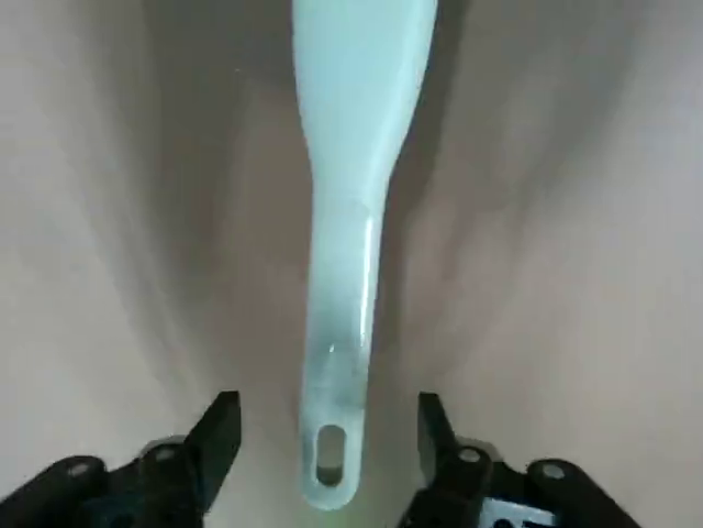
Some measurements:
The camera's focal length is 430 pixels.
distance pixel (379, 201) and the brush at pixel (352, 221)

As the crow flies, pixel (379, 201) to the brush at pixel (352, 221) is 1.1 centimeters.

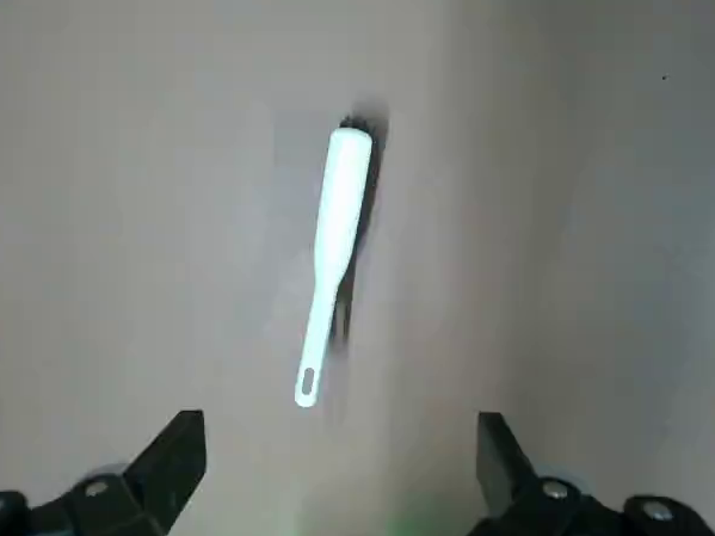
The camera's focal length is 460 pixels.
distance the slim cream brush at pixel (334, 235) and pixel (78, 433)

As the crow flies, the slim cream brush at pixel (334, 235) to pixel (78, 433) is 46.6 centimeters.

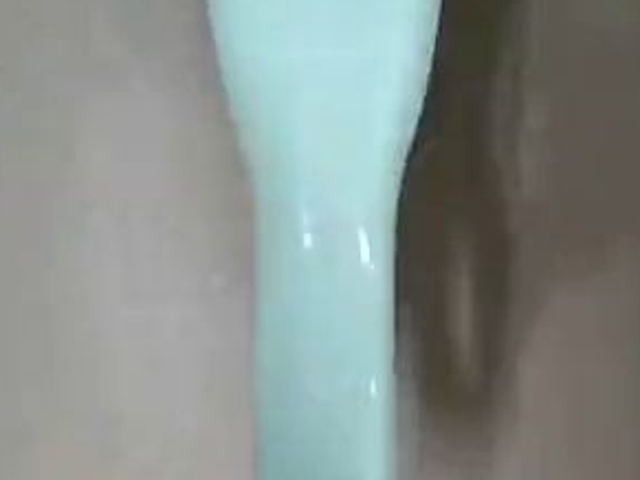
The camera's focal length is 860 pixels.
distance the brush at pixel (324, 210) and pixel (550, 256)

As the crow flies, the brush at pixel (324, 210) to pixel (550, 256) is 8.9 centimeters.

